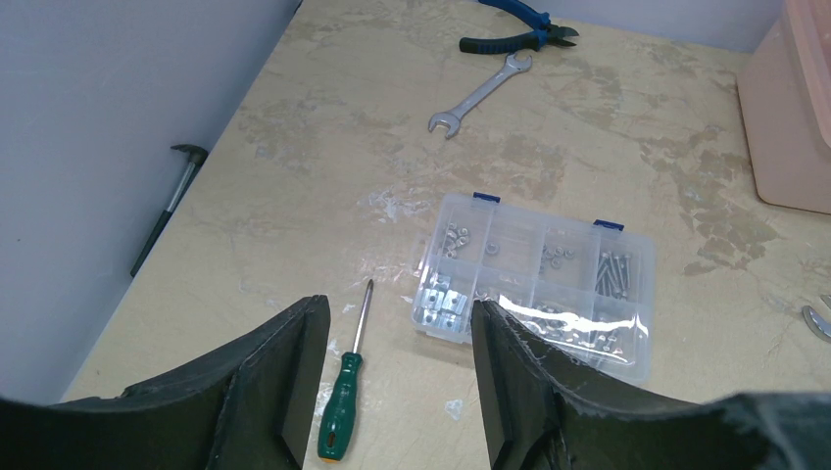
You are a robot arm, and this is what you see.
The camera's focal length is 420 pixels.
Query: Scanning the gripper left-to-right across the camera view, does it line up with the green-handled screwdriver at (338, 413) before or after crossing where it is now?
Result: before
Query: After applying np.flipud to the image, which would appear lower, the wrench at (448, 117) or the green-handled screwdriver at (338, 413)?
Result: the wrench
